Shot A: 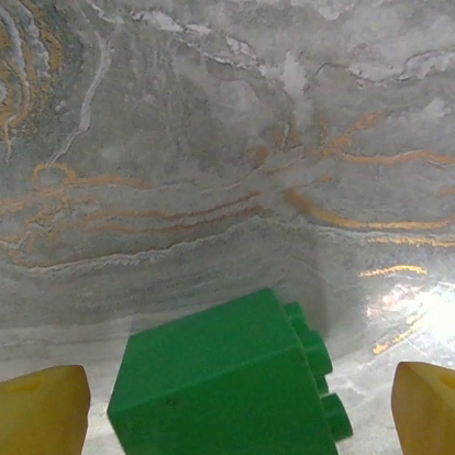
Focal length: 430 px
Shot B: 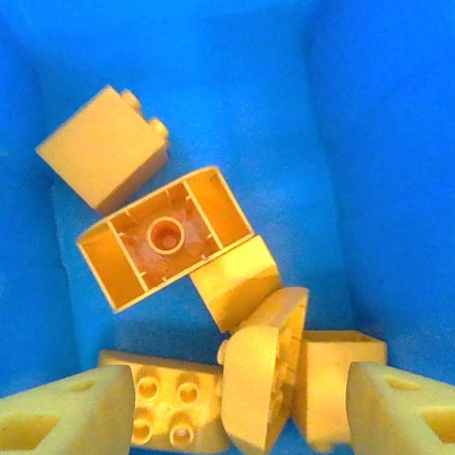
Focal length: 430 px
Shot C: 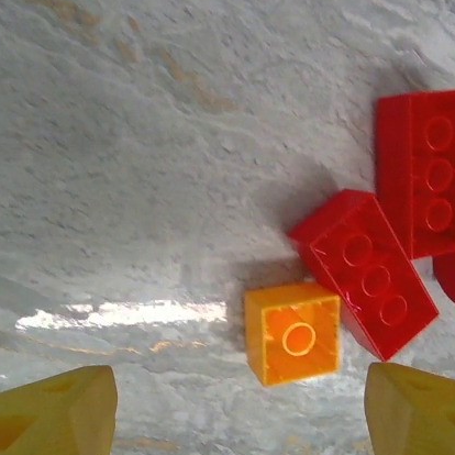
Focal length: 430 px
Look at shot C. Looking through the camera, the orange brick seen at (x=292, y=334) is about 16.4 cm away.
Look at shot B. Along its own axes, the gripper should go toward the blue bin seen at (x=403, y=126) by 5.3 cm right and 4.1 cm up.
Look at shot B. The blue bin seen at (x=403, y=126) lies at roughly 13.8 cm from the camera.
